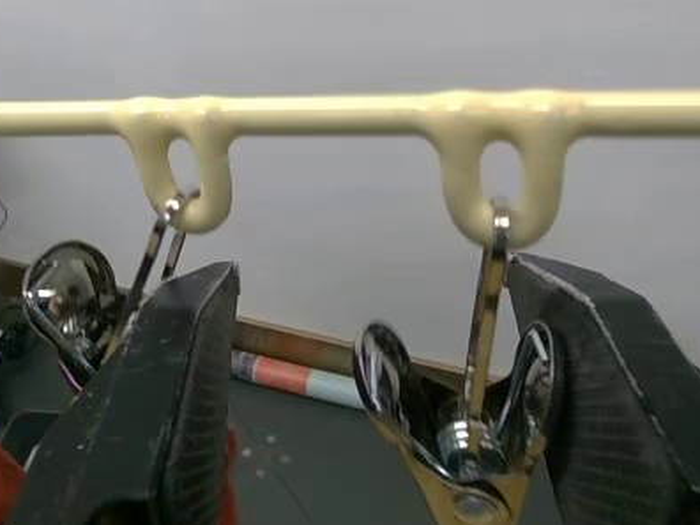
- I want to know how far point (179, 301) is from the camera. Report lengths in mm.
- 83 millimeters
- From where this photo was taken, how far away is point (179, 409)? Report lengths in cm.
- 6.8 centimeters
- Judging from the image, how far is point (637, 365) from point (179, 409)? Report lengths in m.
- 0.046 meters
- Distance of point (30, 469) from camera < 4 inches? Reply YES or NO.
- YES
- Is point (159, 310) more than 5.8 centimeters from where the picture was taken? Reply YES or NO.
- YES
